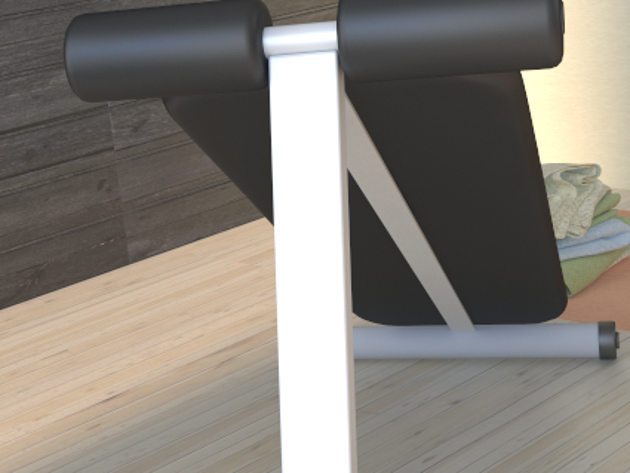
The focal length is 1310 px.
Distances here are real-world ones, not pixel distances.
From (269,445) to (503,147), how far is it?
84cm

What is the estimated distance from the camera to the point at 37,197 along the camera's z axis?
2.92 m

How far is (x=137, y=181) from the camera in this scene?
3.13 metres

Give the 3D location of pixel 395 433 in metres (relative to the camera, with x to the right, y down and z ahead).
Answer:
(0.12, 0.31, 2.07)

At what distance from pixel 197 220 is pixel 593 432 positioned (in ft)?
4.90

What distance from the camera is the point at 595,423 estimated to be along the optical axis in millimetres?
2045

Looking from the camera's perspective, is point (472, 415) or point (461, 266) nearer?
point (461, 266)

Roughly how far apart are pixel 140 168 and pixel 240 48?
2.03 metres

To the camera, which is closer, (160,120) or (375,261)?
(375,261)

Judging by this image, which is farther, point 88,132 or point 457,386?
point 88,132

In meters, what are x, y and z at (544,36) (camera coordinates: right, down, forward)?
(0.18, -0.16, 1.09)

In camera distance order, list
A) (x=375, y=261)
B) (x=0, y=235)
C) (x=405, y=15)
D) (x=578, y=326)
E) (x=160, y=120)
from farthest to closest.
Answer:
(x=160, y=120), (x=0, y=235), (x=578, y=326), (x=375, y=261), (x=405, y=15)

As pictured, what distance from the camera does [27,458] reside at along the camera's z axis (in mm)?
2080

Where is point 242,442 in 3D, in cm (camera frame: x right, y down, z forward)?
(-12, 33, 208)

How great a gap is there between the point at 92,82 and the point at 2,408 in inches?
49.7

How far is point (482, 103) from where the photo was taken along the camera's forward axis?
1259 millimetres

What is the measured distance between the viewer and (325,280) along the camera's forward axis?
1.15 meters

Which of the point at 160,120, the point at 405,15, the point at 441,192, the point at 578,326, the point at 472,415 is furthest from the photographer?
the point at 160,120

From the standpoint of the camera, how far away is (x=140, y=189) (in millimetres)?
3138

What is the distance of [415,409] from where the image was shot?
2148 mm

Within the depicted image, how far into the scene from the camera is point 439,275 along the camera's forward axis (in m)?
1.91

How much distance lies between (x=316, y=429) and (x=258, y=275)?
5.97 ft

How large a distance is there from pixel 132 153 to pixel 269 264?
16.8 inches
